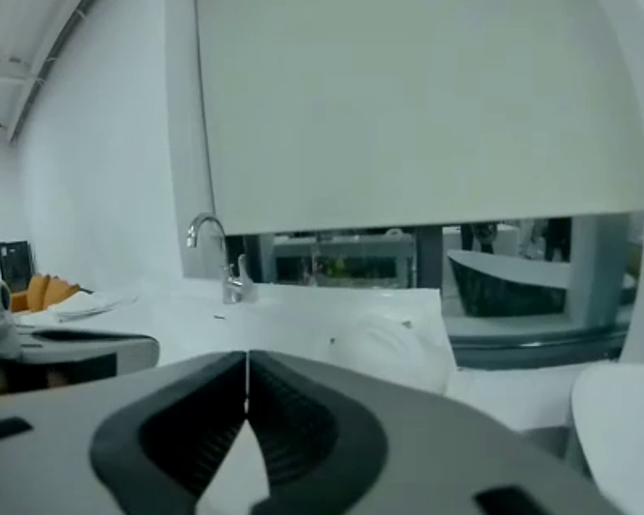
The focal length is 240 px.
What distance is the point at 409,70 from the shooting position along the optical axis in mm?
593

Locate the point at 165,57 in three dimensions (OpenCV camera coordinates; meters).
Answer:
(-0.536, -0.747, 0.585)

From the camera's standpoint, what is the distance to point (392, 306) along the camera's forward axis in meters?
0.55

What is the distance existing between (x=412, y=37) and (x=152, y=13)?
1.03 meters

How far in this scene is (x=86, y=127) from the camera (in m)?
0.79

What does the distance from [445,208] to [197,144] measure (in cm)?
88.1

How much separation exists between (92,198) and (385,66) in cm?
144.3

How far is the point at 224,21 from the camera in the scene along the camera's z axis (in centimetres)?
66.0

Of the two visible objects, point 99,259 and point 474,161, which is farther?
point 99,259

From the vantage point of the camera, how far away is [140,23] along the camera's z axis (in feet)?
1.85

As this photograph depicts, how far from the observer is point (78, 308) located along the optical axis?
0.47m

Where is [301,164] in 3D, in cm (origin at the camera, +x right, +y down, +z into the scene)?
(-5.5, -29.5, 74.4)

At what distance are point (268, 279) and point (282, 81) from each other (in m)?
0.98

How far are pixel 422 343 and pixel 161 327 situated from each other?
28.03 inches

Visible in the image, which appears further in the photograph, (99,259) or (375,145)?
(99,259)

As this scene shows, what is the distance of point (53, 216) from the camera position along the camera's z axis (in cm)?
110.5

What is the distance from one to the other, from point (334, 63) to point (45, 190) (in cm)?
232.7

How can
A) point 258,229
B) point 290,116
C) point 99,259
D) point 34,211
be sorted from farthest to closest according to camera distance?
1. point 34,211
2. point 99,259
3. point 258,229
4. point 290,116

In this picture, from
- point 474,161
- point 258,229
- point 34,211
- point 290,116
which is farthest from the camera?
point 34,211

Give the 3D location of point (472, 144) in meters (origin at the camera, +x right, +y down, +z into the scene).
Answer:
(0.427, -0.290, 0.609)

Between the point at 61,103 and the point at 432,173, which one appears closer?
the point at 432,173

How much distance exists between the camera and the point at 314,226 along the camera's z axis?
2.565ft

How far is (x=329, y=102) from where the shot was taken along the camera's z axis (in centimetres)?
67.3
